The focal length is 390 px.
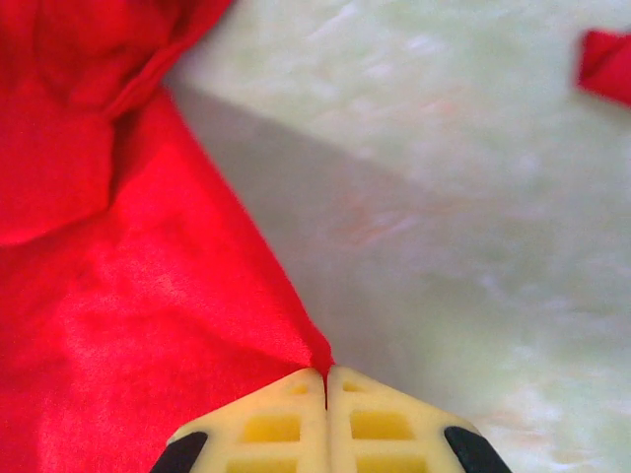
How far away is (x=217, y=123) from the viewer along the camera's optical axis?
18.8 cm

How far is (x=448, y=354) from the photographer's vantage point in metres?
0.177

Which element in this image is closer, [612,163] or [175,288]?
[175,288]

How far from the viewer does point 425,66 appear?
0.194 m

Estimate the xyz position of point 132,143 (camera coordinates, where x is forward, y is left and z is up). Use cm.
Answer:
(18.1, 8.8, 4.4)

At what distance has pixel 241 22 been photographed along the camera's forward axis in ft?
0.637

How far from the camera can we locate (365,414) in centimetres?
7.1

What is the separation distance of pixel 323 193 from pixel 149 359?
10.9 cm

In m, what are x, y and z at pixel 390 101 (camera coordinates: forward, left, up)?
(0.191, -0.036, 0.068)

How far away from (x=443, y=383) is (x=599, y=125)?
0.496ft

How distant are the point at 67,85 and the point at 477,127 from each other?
19.8 cm

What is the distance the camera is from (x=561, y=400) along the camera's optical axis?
0.176 m

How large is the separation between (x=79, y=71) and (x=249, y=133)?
8.4 centimetres

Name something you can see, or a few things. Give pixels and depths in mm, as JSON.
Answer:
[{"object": "red cloth", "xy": [148, 345], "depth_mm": 169}]

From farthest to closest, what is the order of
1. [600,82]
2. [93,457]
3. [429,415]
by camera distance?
[600,82]
[93,457]
[429,415]

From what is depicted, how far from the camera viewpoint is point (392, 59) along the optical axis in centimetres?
19.4

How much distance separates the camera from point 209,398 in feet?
0.541
